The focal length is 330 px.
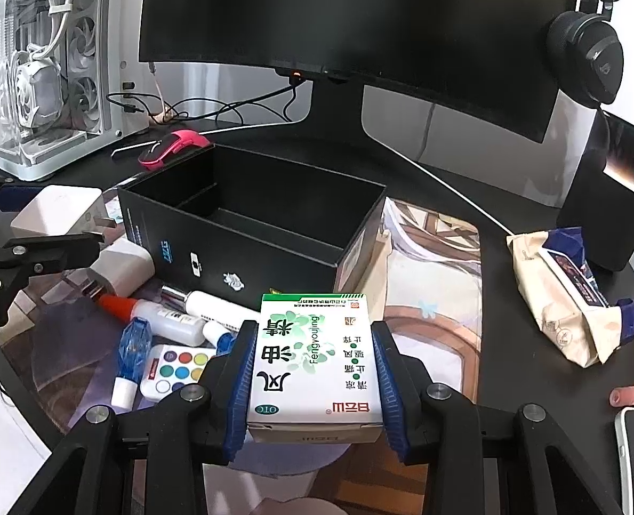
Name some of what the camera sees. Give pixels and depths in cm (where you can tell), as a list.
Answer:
- black speaker [620, 194]
- white glass-sided computer case [55, 61]
- black tabletop [503, 252]: 32.6 cm

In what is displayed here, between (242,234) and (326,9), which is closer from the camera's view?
(242,234)

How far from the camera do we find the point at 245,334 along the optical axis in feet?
0.351

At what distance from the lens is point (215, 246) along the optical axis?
0.189 meters

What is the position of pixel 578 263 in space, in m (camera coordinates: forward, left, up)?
(0.277, -0.288, -0.009)

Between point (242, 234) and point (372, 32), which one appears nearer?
point (242, 234)

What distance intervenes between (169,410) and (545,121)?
0.402 meters

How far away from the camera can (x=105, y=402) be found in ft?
0.492

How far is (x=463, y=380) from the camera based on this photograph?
19.3 centimetres

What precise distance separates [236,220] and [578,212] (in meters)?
0.429

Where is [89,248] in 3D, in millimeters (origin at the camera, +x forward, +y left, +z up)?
(140, 117, 4)

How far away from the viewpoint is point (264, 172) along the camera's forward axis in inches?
11.22

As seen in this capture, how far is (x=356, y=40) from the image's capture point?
12.17 inches

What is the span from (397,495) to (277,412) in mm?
104

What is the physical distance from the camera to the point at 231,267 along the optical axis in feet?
0.632

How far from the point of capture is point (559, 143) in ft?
1.429

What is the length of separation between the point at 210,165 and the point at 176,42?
271 mm

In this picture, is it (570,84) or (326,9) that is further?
(326,9)
